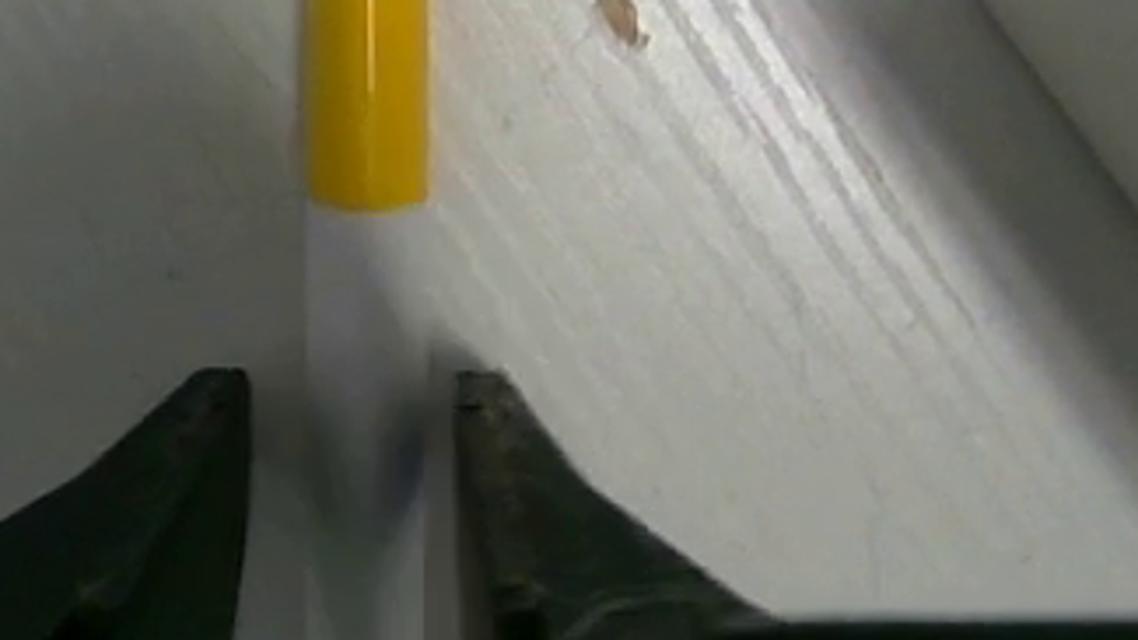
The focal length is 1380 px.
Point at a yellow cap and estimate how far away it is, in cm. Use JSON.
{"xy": [365, 92], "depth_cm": 13.6}
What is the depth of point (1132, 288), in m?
0.148
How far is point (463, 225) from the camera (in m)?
0.147
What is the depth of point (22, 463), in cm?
15.2
